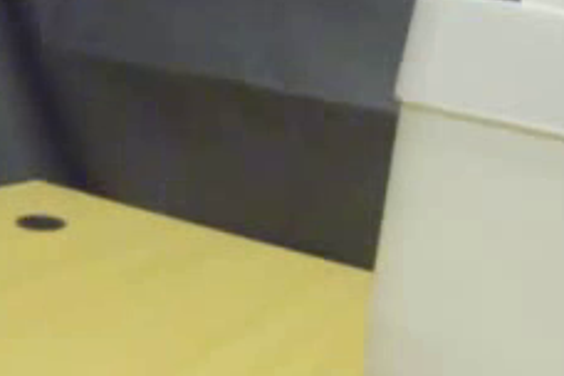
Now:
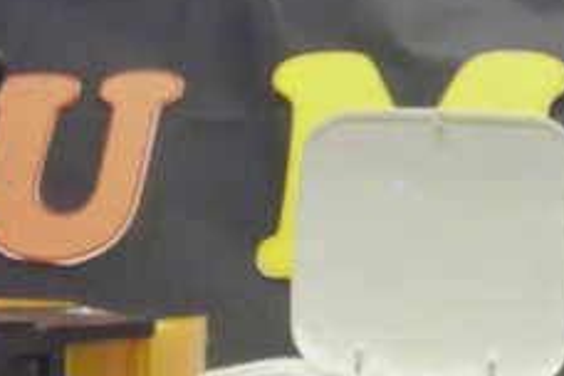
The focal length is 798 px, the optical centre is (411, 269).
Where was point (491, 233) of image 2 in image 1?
out of view
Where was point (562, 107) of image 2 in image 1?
out of view
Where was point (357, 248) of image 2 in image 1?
out of view
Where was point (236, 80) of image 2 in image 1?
out of view
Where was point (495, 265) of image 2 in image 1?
out of view
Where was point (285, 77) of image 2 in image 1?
out of view
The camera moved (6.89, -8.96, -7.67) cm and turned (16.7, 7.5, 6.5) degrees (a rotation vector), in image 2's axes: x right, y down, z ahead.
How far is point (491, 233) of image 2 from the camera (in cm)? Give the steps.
Same point in image 1: out of view, so can't triangulate
Estimated depth ~ 50.0 cm
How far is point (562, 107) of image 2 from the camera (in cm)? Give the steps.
Same point in image 1: out of view, so can't triangulate
Estimated depth ~ 85.5 cm
